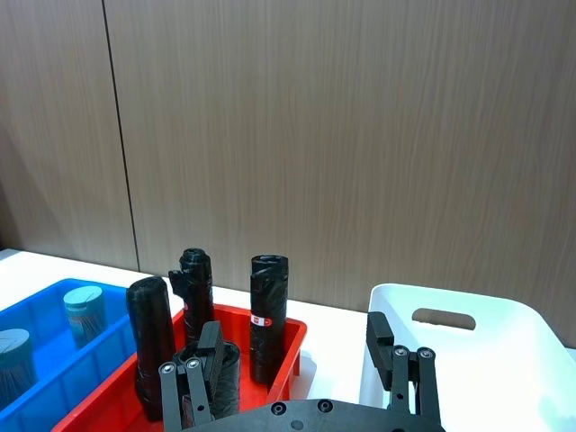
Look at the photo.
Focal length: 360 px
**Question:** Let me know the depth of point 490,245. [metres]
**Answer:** 0.522 m

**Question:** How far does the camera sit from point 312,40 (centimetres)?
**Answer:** 51.2 cm

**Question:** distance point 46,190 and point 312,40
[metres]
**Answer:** 0.635 m

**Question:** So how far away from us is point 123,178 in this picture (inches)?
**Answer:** 27.0 in

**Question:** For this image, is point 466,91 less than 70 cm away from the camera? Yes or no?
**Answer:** yes

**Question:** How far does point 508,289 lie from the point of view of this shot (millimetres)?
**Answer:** 533 mm

